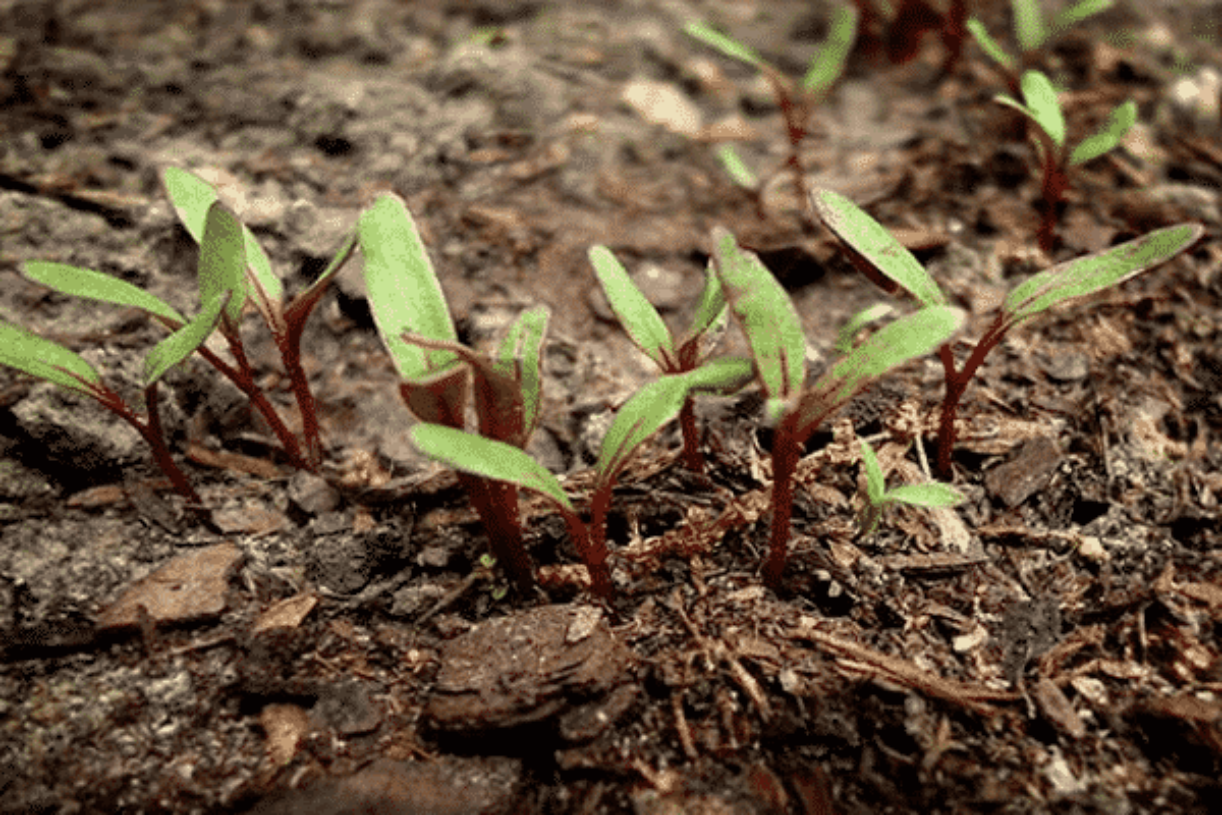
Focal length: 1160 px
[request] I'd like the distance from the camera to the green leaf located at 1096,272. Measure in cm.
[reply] 16.0 centimeters
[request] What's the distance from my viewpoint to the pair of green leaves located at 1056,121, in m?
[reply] 0.197 meters
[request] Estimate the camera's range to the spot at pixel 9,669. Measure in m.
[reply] 0.159 meters
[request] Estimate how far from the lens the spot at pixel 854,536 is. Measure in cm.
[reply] 17.3 centimeters
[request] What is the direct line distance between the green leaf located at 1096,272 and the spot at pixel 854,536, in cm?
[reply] 5.1 centimeters
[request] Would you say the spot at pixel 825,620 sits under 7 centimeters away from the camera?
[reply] No
